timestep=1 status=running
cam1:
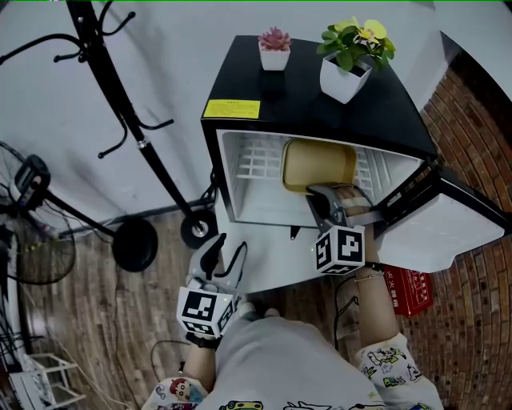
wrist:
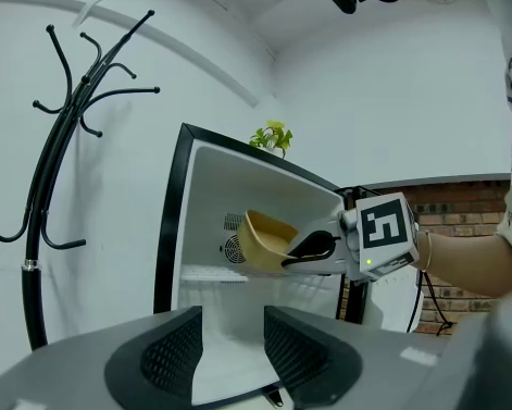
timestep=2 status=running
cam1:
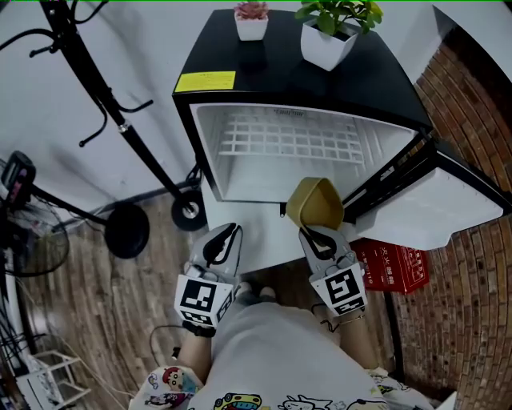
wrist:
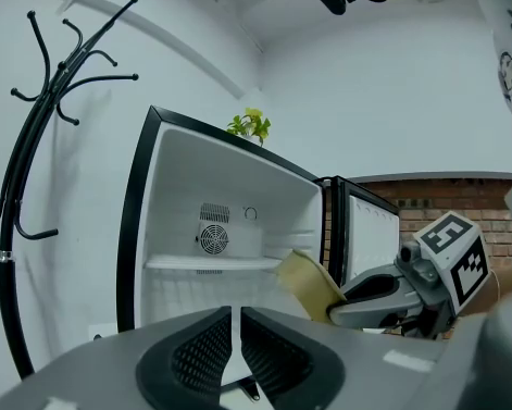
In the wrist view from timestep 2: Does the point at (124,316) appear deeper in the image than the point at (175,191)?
No.

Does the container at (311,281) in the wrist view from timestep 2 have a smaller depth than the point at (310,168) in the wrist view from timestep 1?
Yes.

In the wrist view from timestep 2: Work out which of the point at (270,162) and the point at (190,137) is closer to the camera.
point at (190,137)

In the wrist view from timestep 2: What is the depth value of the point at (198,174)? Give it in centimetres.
34.4

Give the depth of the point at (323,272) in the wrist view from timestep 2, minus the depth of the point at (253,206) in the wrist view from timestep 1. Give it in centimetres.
-30.4

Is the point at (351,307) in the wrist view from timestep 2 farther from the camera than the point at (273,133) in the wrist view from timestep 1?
No.

